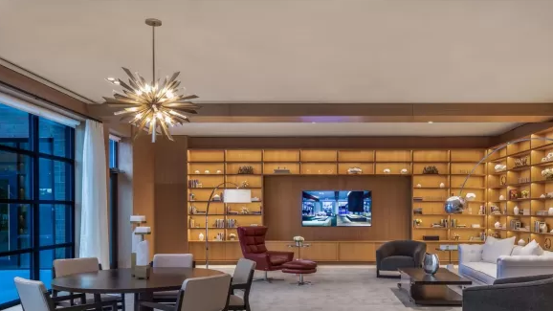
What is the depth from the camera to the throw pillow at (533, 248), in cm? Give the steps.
Edges: (520, 251), (543, 251)
True size parallel to the image plane ≈ 33.2 cm
Size in the image = 543 − 520 = 23 px
Focal length ≈ 440 px
Depth = focal length × true size / size in the image = 440 × 33.2 / 23 = 635.1 cm
